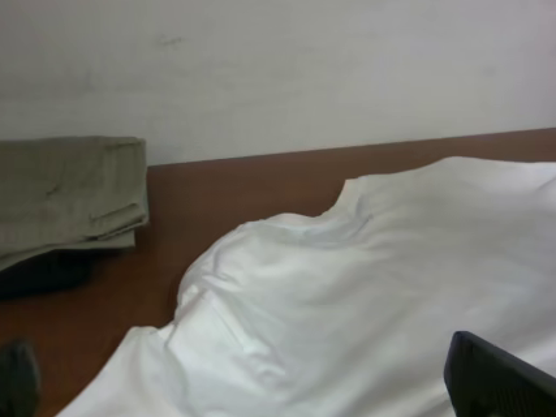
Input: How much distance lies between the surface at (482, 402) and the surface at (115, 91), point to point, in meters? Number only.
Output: 0.569
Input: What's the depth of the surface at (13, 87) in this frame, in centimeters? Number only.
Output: 52.9
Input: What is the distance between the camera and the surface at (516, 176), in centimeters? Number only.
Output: 53.9
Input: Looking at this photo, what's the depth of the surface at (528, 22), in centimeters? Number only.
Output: 59.9
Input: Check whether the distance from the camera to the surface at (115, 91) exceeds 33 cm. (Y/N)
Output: Y
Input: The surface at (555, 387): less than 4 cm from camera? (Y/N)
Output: N
